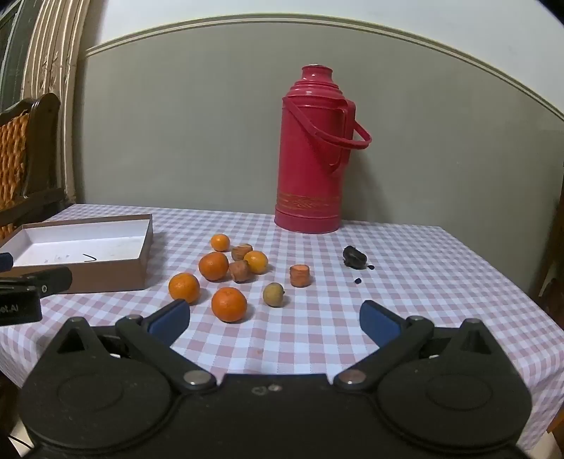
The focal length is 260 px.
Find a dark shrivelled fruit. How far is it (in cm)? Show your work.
Position in the image: (354, 258)
Edges: (342, 253), (367, 264)
Size in pixels = sqrt((367 - 342)^2 + (264 - 253)^2) = 27 px
Real size: about 4.5 cm
Distance from the camera = focal length * real size / size in pixels = 260 * 4.5 / 27 = 43.3 cm
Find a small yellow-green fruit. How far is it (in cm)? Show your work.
Position in the image: (273, 294)
Edges: (272, 307), (274, 282)
Size in pixels = sqrt((274 - 272)^2 + (307 - 282)^2) = 25 px
Real size: about 3.0 cm
Distance from the camera = focal length * real size / size in pixels = 260 * 3.0 / 25 = 31.2 cm
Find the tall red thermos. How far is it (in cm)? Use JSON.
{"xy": [312, 155], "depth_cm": 50.5}
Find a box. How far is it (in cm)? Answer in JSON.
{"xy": [139, 261], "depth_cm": 30.5}
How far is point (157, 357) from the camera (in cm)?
6.2
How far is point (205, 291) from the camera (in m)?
0.331
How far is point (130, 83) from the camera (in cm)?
60.6
